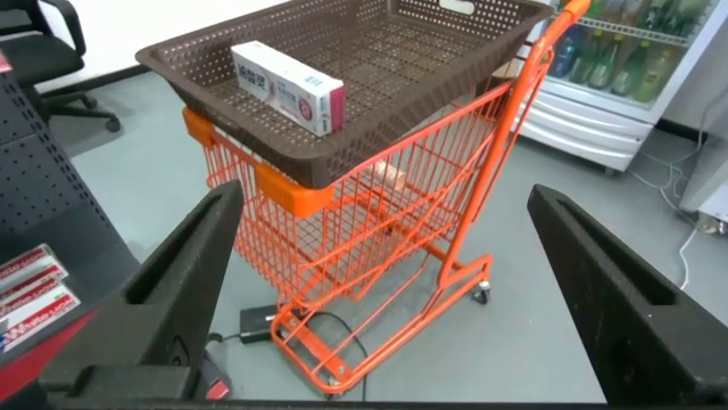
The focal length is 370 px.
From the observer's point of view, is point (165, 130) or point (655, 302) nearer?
point (655, 302)

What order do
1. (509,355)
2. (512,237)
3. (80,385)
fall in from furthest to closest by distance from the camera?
(512,237)
(509,355)
(80,385)

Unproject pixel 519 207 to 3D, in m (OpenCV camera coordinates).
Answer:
(0.640, 0.000, 1.524)

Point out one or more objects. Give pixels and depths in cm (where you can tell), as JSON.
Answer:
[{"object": "orange cart", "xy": [387, 262]}, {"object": "basket", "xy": [375, 148], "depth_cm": 39.7}, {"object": "white box", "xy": [288, 87], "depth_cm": 43.2}]

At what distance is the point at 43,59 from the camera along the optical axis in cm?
167.4

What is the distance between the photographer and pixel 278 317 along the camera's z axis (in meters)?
1.018

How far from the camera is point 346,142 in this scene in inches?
13.44

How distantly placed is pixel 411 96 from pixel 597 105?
4.744 ft

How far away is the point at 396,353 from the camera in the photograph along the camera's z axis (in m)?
1.088

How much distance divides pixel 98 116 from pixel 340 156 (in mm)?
2078

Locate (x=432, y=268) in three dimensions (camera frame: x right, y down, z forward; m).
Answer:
(0.238, 0.203, 1.265)

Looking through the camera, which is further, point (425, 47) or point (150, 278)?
point (425, 47)

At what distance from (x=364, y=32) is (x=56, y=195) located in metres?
0.700

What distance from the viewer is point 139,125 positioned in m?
1.918

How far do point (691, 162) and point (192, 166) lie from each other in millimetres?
2373

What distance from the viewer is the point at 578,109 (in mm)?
1530

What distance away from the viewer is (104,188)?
161.0 cm

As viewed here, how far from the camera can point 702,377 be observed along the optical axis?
0.064 meters
